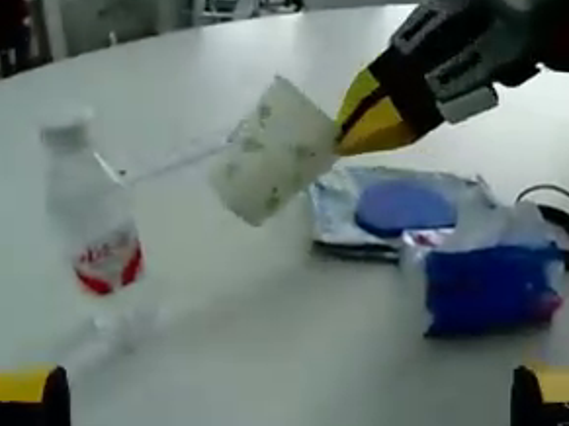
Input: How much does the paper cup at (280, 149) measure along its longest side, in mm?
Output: 90 mm
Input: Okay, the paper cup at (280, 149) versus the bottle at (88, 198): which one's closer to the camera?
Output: the bottle
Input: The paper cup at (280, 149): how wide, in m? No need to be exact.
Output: 0.06 m
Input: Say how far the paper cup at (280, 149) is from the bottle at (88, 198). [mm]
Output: 122 mm
